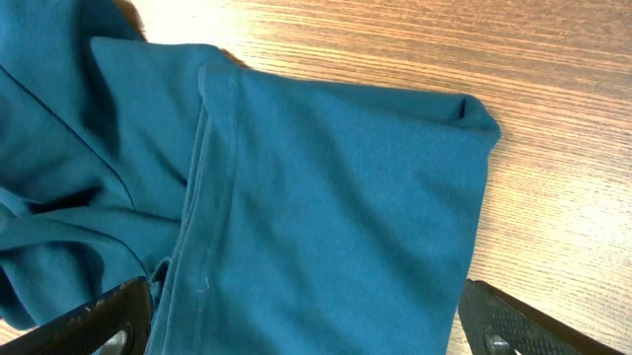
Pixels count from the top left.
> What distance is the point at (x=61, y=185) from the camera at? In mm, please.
Its depth is about 236 mm.
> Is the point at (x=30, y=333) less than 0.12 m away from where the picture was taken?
Yes
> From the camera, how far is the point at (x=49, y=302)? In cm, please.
23.6 cm.
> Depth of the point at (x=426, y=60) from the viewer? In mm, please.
The camera is 210 mm from the point at (x=426, y=60).
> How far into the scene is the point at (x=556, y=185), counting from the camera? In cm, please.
Looks like 20.6 cm.
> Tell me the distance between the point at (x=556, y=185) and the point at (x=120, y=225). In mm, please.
I get 306 mm.
